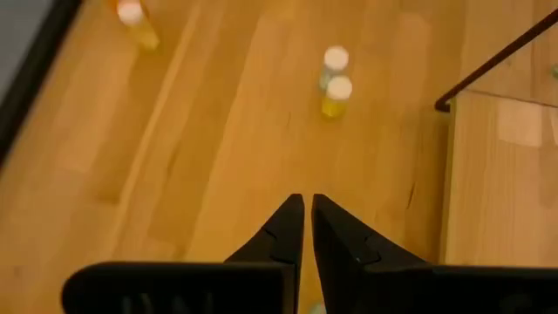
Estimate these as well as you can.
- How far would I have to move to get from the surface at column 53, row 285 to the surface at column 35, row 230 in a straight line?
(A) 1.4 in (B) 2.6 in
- B
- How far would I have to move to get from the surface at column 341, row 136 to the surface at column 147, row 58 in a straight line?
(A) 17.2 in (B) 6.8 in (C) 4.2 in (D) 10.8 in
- D
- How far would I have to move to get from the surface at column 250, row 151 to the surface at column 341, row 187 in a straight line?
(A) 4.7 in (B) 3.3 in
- A
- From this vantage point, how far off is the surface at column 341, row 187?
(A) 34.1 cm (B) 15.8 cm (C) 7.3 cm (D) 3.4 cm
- A
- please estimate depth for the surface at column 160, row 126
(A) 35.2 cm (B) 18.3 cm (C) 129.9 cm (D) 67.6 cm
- A
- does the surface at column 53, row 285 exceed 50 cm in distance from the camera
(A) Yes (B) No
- B
